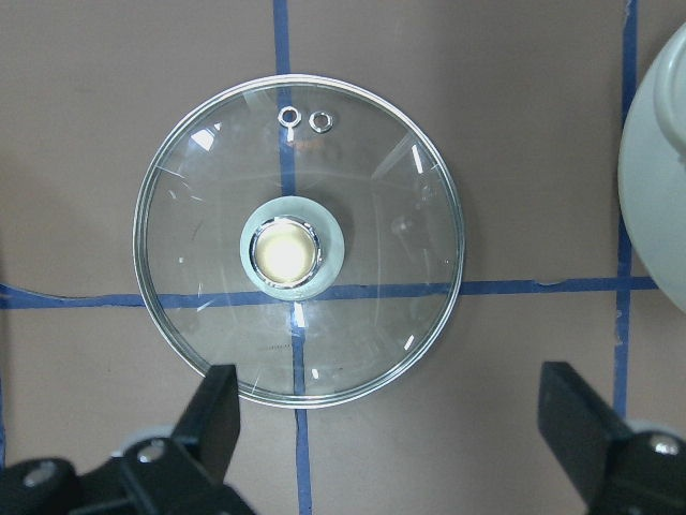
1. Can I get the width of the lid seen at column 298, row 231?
around 23.6 centimeters
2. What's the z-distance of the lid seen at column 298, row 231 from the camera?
around 30.1 centimeters
